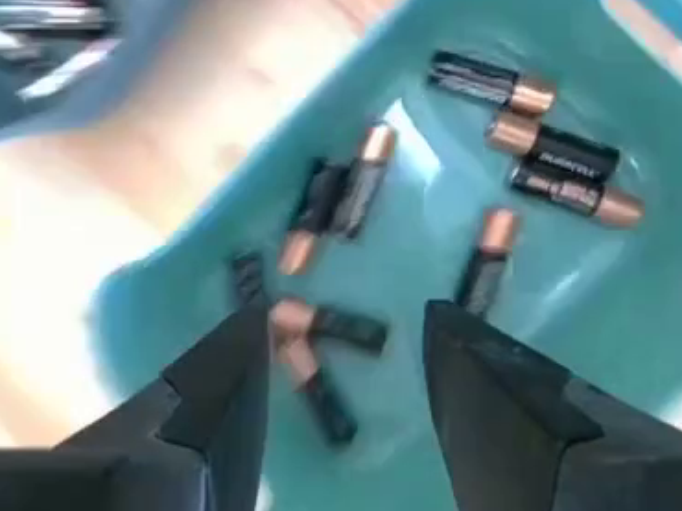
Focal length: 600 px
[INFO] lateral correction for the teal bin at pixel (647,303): Right.
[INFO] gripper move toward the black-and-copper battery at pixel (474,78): 61 millimeters right, 30 millimeters up, 135 millimeters forward.
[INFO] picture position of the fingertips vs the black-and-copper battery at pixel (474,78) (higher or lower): Lower.
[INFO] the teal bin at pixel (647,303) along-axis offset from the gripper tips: 87 millimeters.
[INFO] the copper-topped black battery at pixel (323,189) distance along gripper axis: 133 millimeters.
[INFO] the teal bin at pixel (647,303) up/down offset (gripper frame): 40 millimeters down.
